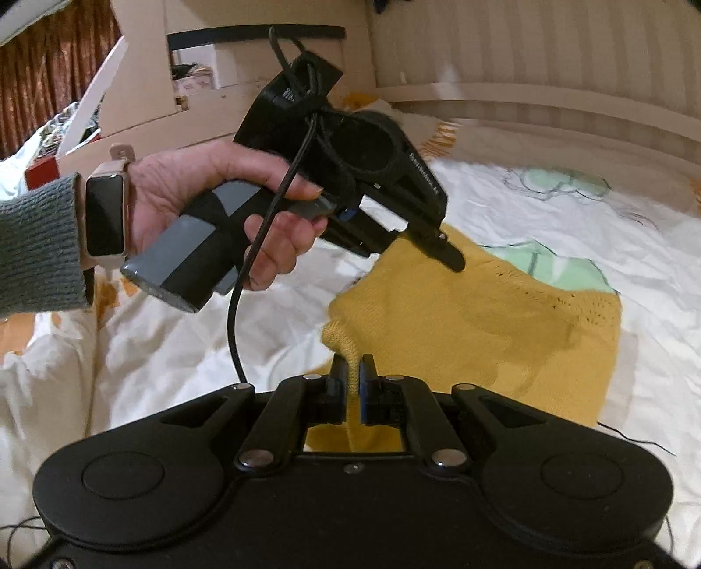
Distance of the smartwatch at (105, 215) from the lens in cm? A rough figure will do. Leave out the unit.
Answer:
13
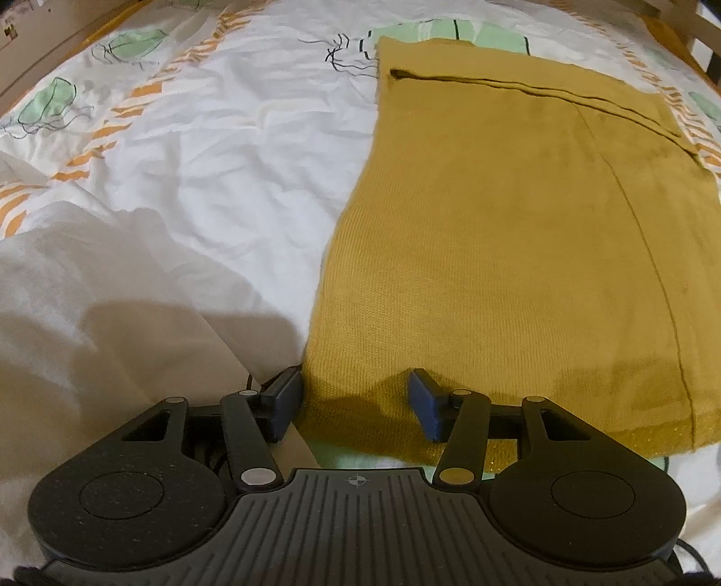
Distance of the spot at (421, 45) from the lens in cm? A rough figure will do. Leave out the unit.
Answer:
34
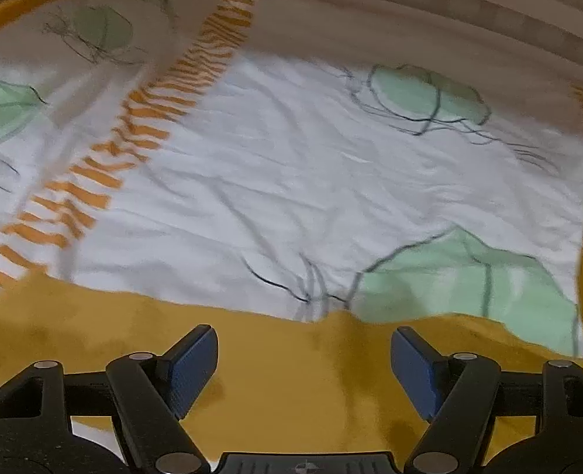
Distance of the bed sheet at (287, 173) from the lens in cm? A rough figure will do. Leave out the unit.
Answer:
51
